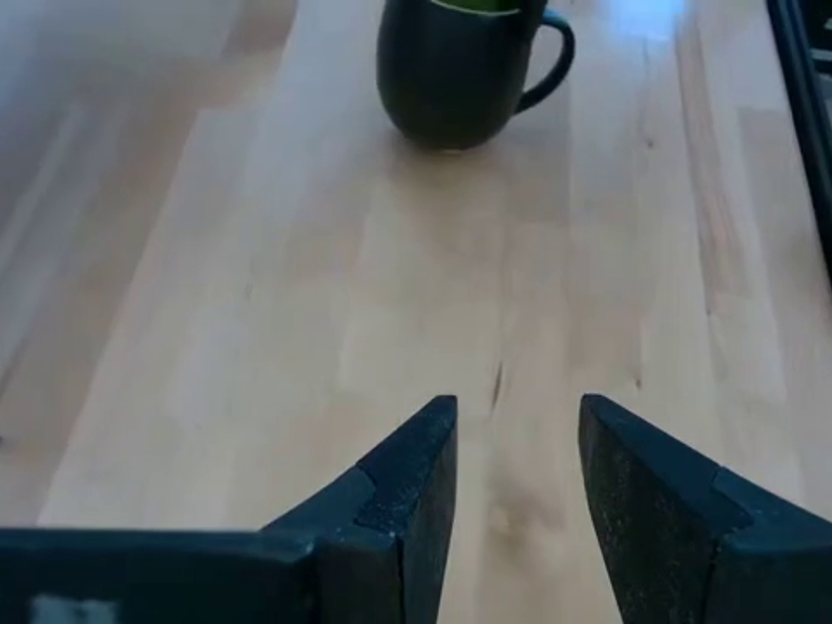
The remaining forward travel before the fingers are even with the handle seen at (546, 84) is 0.343 m.
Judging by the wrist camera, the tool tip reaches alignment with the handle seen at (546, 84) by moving up.
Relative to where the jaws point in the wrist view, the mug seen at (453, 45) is 0.094 m up.
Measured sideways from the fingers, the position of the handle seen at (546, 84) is 0.049 m to the right.
